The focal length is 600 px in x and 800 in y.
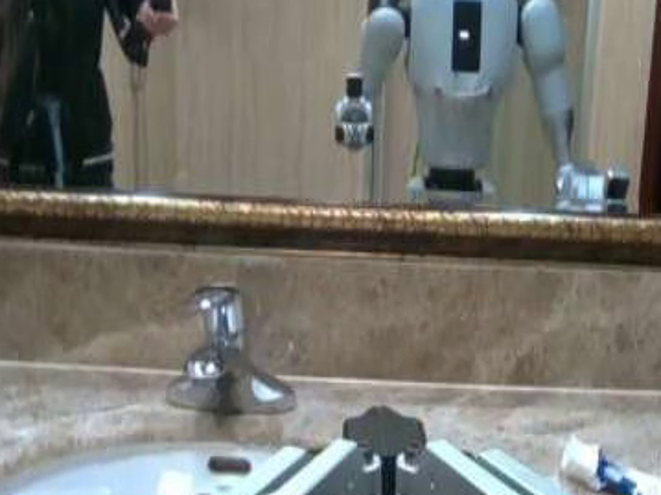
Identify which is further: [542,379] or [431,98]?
[431,98]

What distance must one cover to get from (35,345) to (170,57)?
2.116 meters

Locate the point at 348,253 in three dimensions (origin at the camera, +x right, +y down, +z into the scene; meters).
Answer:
(0.025, 0.005, 0.767)

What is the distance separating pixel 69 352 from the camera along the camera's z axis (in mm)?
797

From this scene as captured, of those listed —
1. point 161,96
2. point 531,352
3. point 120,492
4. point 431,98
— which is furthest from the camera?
point 161,96

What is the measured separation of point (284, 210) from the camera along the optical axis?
0.759 m

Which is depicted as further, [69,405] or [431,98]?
[431,98]

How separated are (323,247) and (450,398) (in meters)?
0.215

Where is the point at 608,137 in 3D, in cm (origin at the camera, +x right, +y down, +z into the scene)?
(106.1, -31.7, 223.0)

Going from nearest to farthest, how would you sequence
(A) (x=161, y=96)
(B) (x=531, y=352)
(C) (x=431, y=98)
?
(B) (x=531, y=352) < (C) (x=431, y=98) < (A) (x=161, y=96)

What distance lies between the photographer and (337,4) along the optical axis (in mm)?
2848

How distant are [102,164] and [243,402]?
3.649 feet

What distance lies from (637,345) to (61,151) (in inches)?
52.33

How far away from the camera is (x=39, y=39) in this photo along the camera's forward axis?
1479 millimetres

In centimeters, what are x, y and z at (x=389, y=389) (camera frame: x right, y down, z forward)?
(7.7, 13.6, 76.8)

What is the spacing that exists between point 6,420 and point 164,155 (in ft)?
7.376

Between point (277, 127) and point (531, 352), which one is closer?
point (531, 352)

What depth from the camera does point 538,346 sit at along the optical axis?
770mm

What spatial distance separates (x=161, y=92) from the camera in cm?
282.9

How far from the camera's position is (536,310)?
765 millimetres

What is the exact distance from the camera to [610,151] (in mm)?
2189

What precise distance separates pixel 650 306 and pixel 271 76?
2301mm

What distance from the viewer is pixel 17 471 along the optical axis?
0.633 m
